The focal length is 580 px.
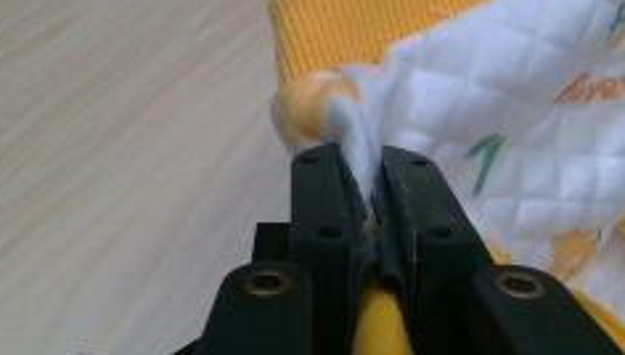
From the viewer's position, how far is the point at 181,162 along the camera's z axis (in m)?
0.244

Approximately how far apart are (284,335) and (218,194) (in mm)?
179

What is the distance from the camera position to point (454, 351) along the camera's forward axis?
3.01 inches

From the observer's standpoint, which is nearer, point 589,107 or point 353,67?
point 353,67

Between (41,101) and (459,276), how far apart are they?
24.0 cm

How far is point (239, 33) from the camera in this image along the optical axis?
0.277m

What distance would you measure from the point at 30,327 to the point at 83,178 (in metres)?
0.063

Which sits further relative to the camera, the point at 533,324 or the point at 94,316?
the point at 94,316

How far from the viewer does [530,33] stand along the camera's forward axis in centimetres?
9.9

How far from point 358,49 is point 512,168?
3.9 cm

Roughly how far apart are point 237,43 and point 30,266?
0.437ft

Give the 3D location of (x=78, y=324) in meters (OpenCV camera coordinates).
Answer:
(-0.087, 0.054, 0.212)

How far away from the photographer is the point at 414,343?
0.079m

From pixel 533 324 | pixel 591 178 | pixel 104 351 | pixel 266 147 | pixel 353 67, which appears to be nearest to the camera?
pixel 533 324

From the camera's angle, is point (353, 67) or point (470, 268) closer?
point (470, 268)

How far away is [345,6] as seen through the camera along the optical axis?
0.101m

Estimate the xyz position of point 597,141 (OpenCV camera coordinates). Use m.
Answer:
(0.060, -0.008, 0.122)

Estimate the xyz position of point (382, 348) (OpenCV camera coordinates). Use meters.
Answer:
(0.009, 0.023, 0.077)

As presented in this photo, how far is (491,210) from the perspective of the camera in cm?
11.1

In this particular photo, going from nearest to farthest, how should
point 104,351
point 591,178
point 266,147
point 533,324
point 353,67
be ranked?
point 533,324 → point 353,67 → point 591,178 → point 104,351 → point 266,147

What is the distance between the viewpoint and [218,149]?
24.6 centimetres

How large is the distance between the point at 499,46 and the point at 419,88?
0.016 meters

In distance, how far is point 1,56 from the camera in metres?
0.277
